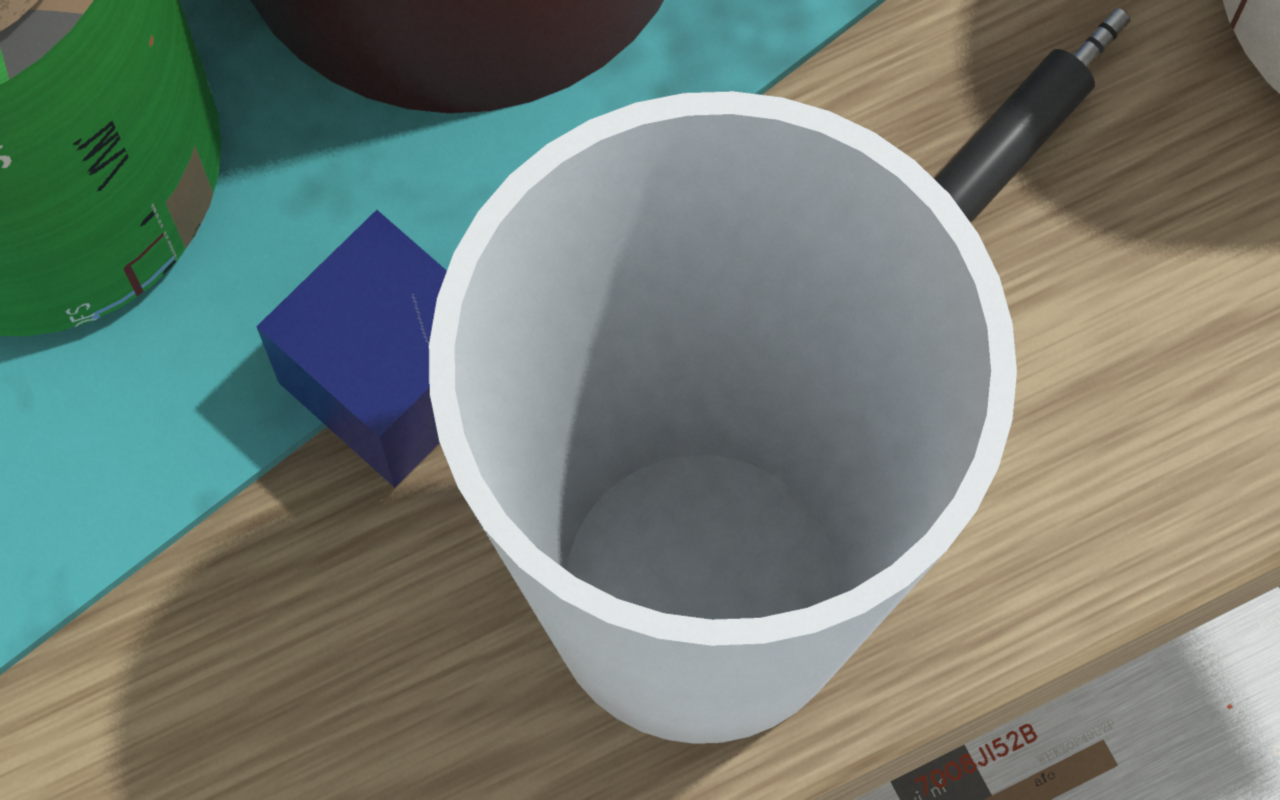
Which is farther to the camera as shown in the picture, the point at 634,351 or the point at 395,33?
the point at 395,33

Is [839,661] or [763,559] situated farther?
[763,559]

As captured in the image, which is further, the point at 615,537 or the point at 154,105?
the point at 615,537

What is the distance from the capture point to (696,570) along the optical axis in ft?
1.34

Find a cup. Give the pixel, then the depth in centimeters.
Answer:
(719,398), 39.5 centimeters

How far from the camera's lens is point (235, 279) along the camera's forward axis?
16.77 inches

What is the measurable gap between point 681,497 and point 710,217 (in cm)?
8.0

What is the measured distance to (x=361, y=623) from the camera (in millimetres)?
410

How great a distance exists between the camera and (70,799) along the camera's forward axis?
0.40m

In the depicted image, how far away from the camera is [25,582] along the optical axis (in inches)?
16.12

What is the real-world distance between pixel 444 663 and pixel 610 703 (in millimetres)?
34

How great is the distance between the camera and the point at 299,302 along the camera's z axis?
397mm

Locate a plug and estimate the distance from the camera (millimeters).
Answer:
[1025,121], 428 millimeters

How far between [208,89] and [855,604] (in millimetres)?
169

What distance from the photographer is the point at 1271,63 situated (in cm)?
42.9

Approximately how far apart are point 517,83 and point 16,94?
105 mm

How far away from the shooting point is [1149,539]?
0.41 m

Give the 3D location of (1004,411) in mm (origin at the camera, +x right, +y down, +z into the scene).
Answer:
(43, 1, 307)

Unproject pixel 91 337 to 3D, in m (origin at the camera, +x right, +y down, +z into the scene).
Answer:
(-0.089, -0.010, 0.423)
